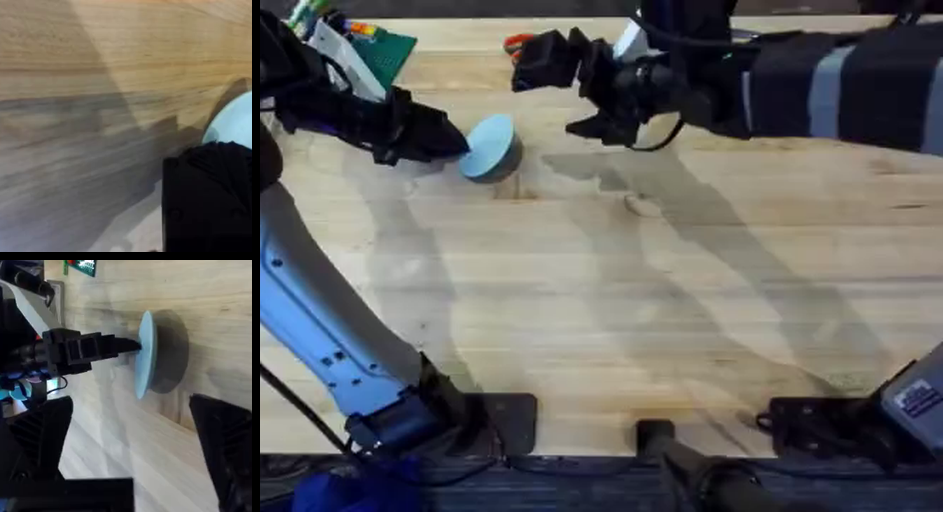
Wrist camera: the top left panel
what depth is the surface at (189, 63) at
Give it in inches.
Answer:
Depth: 6.1 in.
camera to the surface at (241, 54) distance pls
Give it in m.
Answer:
Maybe 0.195 m.
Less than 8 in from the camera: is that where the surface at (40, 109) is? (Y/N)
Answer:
Y
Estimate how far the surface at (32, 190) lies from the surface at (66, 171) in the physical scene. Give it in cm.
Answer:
Close to 1.6 cm.
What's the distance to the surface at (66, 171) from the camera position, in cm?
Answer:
I'd estimate 12.3 cm.
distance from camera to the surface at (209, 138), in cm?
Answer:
18.6 cm, roughly.
